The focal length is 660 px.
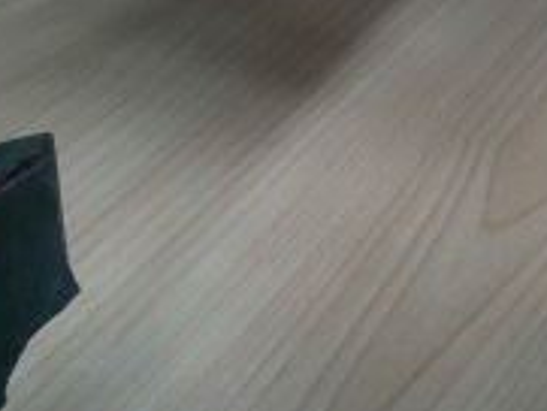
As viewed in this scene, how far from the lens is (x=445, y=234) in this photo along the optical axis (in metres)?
0.147

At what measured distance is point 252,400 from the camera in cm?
13.1

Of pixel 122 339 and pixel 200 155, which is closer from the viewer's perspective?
pixel 122 339

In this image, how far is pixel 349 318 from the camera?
5.43 inches

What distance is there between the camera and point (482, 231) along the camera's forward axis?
0.145m

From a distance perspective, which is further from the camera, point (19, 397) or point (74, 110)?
point (74, 110)

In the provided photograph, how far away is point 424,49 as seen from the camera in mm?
188

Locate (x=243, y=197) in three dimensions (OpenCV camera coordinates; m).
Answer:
(-0.007, -0.002, 0.164)

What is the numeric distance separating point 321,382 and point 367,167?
5.6 centimetres

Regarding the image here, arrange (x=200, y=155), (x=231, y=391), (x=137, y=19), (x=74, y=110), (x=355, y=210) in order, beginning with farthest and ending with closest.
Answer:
(x=137, y=19) → (x=74, y=110) → (x=200, y=155) → (x=355, y=210) → (x=231, y=391)

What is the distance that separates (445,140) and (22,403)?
11.2cm

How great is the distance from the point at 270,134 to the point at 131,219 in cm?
4.2

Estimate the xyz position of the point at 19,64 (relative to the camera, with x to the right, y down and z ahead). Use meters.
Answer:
(-0.083, -0.046, 0.217)

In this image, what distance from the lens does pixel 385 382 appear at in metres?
0.128

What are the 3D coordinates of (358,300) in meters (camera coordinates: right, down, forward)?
(0.018, 0.020, 0.140)

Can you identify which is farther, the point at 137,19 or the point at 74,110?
the point at 137,19

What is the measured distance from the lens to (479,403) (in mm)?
122

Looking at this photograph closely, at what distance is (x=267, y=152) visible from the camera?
0.565ft

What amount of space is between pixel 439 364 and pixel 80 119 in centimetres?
12.4

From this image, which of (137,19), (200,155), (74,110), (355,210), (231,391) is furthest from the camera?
(137,19)

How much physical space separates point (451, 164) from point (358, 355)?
2.15 inches

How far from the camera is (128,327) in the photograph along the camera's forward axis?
14.6 centimetres
